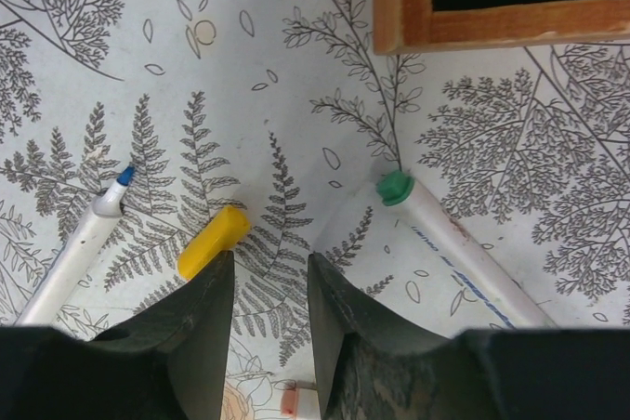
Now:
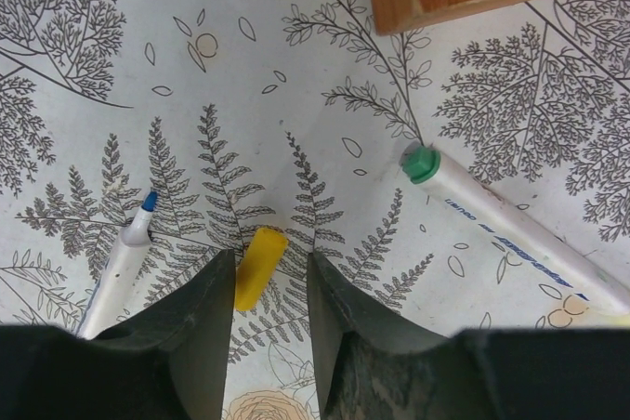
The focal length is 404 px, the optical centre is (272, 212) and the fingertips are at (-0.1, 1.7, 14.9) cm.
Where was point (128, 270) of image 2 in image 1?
[95, 239]
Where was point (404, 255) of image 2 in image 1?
[365, 271]
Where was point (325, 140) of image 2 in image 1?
[306, 147]
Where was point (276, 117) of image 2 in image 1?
[262, 116]
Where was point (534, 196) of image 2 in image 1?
[500, 238]
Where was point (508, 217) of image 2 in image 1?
[470, 255]
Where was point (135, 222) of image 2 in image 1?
[108, 194]
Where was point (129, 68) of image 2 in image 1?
[125, 41]
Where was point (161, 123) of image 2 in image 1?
[148, 100]
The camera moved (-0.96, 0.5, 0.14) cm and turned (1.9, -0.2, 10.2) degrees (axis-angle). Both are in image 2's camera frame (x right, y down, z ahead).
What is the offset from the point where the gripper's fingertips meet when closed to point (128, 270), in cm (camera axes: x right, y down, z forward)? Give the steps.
Same point in image 1: (95, 239)
Lens distortion: small
Without the rotation = (95, 239) rotated by (-1.9, 0.2, -10.2) degrees = (105, 283)
Disparity in x = 105 - 128 = -23 px
Pixels from centre = 105 - 272 = -167 px
Depth = (focal length * move right - pixels from centre * move ahead) / disparity = (404 * (-0.96) - (-167) * 0.14) / (-23) = (-387.84 - (-23.38)) / (-23) = -364.46 / (-23) = 15.8 cm
Right of the camera = (x - centre x) * depth / focal length = (128 - 272) * 15.8 / 404 = -5.6 cm
Down from the camera = (y - centre y) * depth / focal length = (270 - 212) * 15.8 / 404 = 2.3 cm
Offset = (right, down, depth) - fingertips = (-5.6, 2.3, 15.8) - (-0.1, 1.7, 14.9) = (-5.5, 0.6, 0.9) cm
Is that point where the fingertips would close? no
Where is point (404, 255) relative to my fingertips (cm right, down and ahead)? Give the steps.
Same point in image 1: (365, 271)
Lens distortion: small
Without the rotation = (365, 271) rotated by (-1.9, 0.2, -10.2) degrees = (377, 267)
Disparity in x = 377 - 404 = -27 px
Pixels from centre = 377 - 272 = 105 px
Depth = (focal length * move right - pixels from centre * move ahead) / disparity = (404 * (-0.96) - 105 * 0.14) / (-27) = (-387.84 - 14.7) / (-27) = -402.54 / (-27) = 14.9 cm
Right of the camera = (x - centre x) * depth / focal length = (404 - 272) * 14.9 / 404 = 4.9 cm
Down from the camera = (y - centre y) * depth / focal length = (255 - 212) * 14.9 / 404 = 1.6 cm
Offset = (right, down, depth) - fingertips = (4.9, 1.6, 14.9) - (-0.1, 1.7, 14.9) = (5.0, -0.1, 0.0) cm
Is that point where the fingertips would close? maybe
